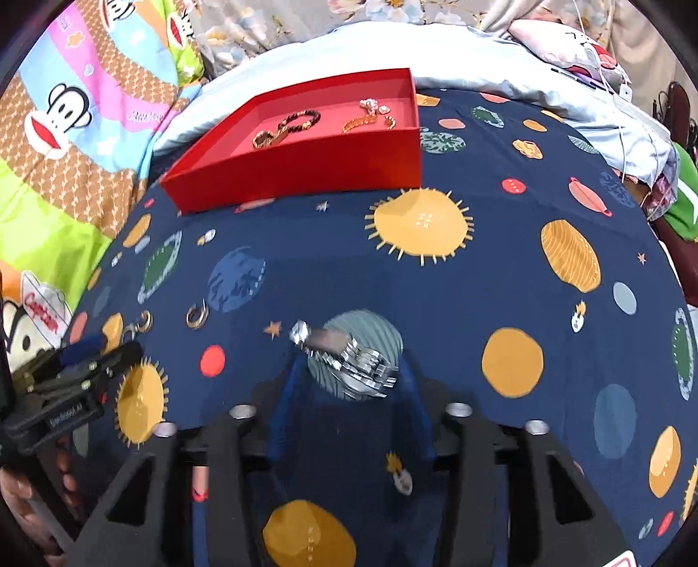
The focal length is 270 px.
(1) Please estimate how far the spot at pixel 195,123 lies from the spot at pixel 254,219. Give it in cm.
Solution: Approx. 36.8 centimetres.
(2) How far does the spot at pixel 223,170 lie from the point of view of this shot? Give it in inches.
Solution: Approx. 7.3 inches.
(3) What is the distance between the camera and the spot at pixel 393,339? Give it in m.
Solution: Approx. 0.133 metres.
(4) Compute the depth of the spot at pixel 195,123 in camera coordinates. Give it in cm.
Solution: Approx. 36.6 centimetres.
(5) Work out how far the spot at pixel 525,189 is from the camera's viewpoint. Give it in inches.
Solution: Approx. 6.7 inches.
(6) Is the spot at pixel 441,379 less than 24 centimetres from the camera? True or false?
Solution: True.
